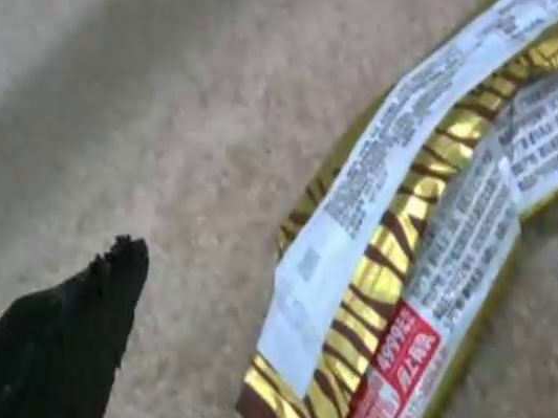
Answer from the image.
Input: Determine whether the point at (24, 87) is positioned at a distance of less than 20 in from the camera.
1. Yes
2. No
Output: 1
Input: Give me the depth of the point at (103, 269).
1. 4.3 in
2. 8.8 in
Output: 1
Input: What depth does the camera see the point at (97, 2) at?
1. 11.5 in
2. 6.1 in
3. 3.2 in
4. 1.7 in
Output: 1
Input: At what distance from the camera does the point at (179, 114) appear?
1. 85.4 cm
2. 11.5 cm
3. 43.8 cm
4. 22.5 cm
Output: 4
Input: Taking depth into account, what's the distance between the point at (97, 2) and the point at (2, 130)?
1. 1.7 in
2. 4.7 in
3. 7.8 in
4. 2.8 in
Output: 4
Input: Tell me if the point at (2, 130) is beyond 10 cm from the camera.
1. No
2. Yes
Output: 2
